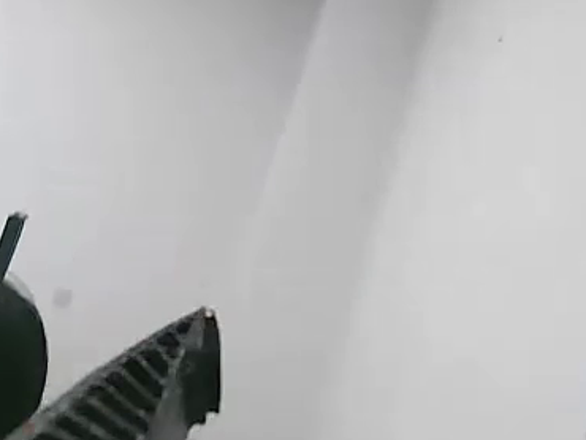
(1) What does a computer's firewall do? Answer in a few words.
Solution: Filters network traffic
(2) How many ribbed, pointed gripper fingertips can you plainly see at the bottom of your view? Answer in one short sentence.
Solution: I can see one ribbed, pointed fingertip.
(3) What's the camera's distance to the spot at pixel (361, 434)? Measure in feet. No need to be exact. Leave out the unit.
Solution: 5
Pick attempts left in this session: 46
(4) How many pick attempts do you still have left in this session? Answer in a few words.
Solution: 46 pick attempts
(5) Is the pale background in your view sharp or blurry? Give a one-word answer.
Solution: Blurry
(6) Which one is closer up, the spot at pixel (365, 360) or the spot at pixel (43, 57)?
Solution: spot at pixel (365, 360)
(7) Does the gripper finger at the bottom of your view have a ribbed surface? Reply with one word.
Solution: Yes
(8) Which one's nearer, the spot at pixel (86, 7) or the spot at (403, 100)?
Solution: spot at (403, 100)
